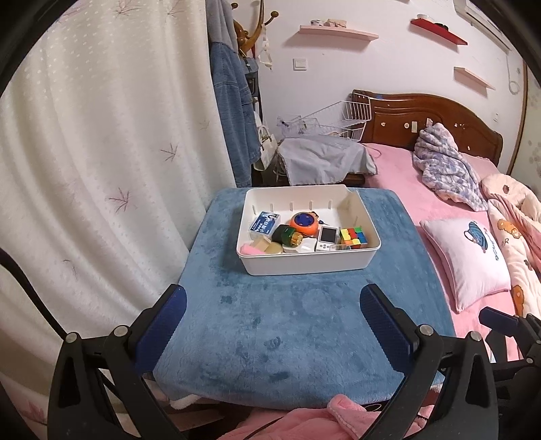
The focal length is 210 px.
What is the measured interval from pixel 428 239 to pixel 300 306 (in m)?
0.598

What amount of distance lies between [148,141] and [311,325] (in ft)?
1.734

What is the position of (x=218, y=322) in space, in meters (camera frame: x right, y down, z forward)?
(-0.109, 0.199, 0.388)

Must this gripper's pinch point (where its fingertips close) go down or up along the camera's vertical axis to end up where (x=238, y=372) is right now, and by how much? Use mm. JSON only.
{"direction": "down", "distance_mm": 234}

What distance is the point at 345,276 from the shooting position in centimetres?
44.3

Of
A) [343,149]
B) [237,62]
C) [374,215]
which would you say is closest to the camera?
[374,215]

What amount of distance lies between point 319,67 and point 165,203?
123.5cm

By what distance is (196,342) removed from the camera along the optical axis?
0.355 meters

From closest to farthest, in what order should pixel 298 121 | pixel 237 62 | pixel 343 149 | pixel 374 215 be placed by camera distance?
pixel 374 215 < pixel 237 62 < pixel 343 149 < pixel 298 121

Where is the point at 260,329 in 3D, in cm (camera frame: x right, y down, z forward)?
(-2.1, 20.3, 37.4)

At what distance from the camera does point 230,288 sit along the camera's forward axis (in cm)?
44.9

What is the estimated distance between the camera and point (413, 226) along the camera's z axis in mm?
525

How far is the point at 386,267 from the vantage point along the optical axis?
443 mm

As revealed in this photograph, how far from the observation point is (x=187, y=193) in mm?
560

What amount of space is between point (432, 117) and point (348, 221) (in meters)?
1.300

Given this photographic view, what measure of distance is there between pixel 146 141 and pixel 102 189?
6.56 inches

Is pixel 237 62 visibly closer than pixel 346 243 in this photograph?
No

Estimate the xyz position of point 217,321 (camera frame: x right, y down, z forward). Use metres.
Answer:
(-0.112, 0.198, 0.391)

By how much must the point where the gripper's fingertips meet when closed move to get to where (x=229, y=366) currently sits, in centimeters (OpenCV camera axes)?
(-7.7, 22.6, 18.7)

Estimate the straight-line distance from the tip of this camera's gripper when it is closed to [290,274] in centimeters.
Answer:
34.3

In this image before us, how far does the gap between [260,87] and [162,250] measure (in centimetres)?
118.6

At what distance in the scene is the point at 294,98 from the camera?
3.870ft

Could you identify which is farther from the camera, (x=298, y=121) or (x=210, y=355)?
(x=298, y=121)

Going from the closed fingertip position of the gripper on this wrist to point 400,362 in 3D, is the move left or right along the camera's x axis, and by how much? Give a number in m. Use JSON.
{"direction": "right", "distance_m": 0.054}

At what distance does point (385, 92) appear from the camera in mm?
1051

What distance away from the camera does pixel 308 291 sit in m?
0.427
